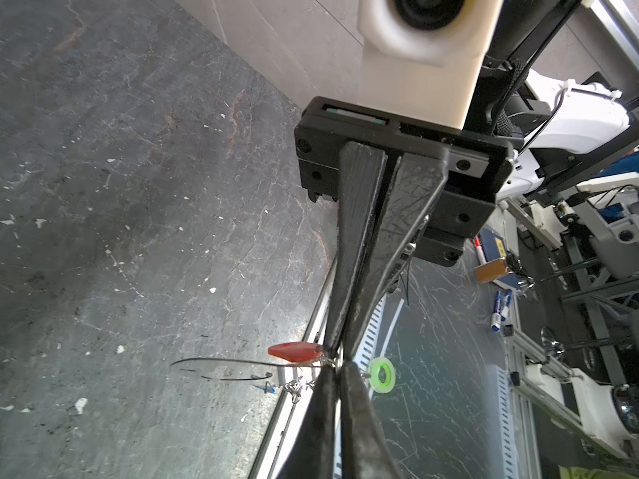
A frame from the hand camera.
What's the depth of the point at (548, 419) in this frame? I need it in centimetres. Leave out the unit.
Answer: 65.2
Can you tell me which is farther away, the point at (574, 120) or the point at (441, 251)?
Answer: point at (574, 120)
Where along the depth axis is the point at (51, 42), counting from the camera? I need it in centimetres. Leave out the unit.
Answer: 43.1
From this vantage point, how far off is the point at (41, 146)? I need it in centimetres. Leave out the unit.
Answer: 36.9
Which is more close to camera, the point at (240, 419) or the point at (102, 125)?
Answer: point at (240, 419)
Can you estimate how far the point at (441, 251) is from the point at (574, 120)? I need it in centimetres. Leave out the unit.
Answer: 25.8
